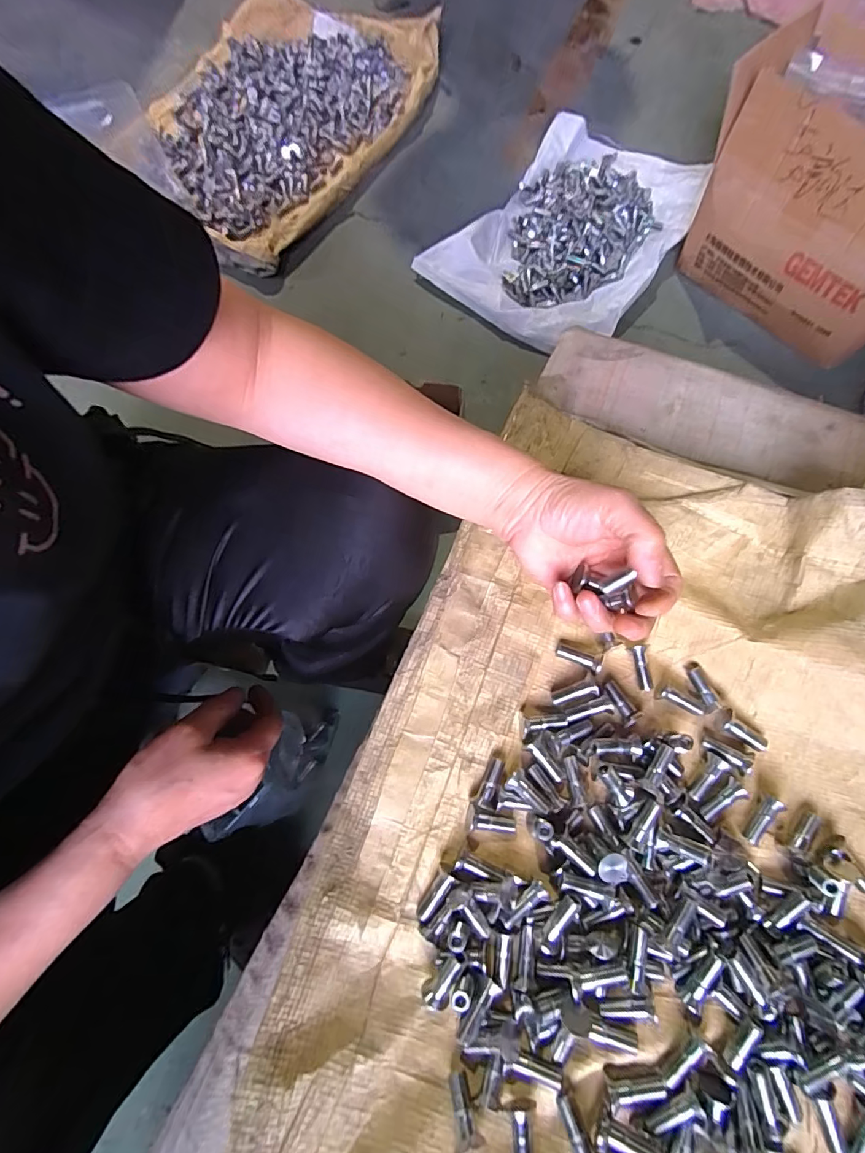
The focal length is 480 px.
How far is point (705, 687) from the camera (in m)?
0.36
